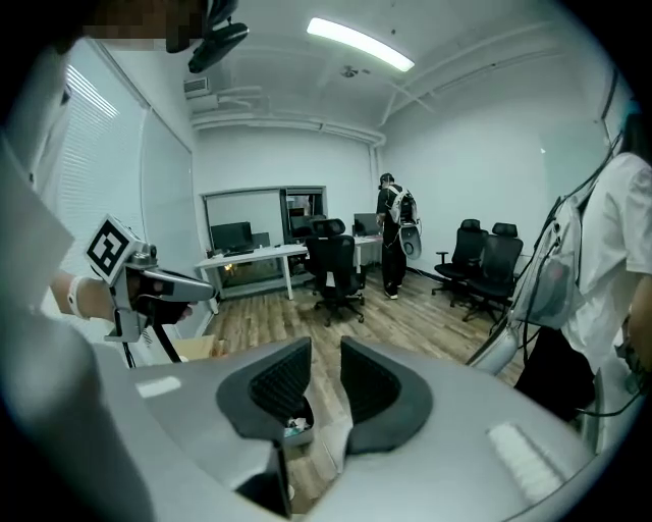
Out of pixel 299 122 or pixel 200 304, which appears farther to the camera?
pixel 299 122

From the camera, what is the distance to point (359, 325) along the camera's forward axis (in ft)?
5.32

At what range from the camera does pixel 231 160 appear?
2.03 m

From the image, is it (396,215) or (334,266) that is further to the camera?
(396,215)

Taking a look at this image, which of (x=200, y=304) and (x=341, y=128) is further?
(x=341, y=128)

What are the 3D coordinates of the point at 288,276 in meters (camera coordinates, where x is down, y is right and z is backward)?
(0.232, -0.525, -2.179)

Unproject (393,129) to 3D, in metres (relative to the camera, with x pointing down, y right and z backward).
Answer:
(-2.791, 1.462, -2.534)

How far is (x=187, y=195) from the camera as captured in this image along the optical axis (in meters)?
1.57

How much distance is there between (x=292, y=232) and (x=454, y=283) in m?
2.79

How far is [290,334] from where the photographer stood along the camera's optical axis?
1549 millimetres

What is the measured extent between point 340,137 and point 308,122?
0.82 metres

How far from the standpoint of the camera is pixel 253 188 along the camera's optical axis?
2290mm

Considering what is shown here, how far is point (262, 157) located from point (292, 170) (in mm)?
576

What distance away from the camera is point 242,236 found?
7.199 ft

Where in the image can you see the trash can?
(296,424)

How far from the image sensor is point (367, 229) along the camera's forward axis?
3.01 meters

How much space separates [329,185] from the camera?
2776 millimetres

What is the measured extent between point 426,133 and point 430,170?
28.38 inches
